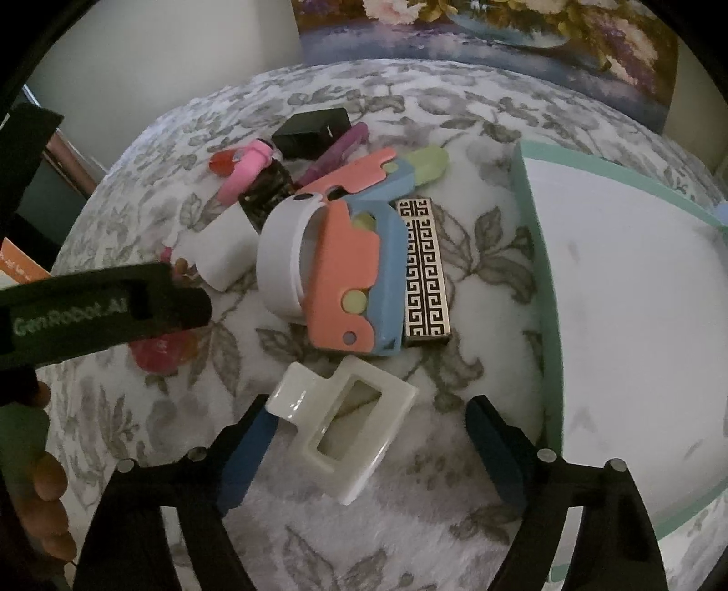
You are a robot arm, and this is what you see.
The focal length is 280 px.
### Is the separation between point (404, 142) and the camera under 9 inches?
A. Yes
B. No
A. Yes

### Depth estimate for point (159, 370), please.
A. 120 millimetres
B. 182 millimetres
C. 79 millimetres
A. 120 millimetres

